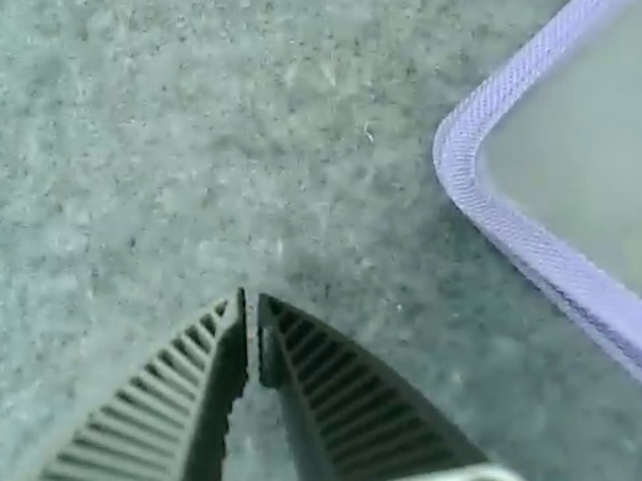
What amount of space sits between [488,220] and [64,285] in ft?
0.392

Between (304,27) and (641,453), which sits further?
(304,27)

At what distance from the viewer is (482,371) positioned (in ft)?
0.531

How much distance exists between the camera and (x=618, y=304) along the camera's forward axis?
0.151 meters

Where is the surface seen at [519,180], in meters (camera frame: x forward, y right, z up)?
(0.178, 0.058, 0.018)

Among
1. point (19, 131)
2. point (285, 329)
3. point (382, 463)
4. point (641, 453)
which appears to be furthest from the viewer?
point (19, 131)

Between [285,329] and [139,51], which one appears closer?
[285,329]

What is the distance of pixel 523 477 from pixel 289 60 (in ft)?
0.444

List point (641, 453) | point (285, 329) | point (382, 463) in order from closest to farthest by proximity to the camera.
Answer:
point (382, 463) < point (285, 329) < point (641, 453)

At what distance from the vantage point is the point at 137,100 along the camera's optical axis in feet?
0.602

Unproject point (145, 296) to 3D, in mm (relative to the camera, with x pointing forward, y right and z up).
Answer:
(165, -49, -15)

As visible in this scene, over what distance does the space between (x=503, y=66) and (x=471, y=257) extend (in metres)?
0.063

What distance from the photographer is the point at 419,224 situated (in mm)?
174

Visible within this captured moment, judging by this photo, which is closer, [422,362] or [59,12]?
[422,362]

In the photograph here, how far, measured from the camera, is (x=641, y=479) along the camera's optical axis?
0.155 m

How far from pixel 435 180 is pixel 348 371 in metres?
0.086

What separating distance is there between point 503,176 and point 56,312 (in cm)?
13.3

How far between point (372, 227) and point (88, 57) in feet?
0.348

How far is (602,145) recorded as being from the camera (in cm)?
18.2

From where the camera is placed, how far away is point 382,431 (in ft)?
0.303

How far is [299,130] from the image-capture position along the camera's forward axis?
182mm

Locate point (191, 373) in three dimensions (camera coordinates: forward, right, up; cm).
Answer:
(10.5, -2.3, -2.3)

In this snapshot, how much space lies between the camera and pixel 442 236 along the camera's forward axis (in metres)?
0.173
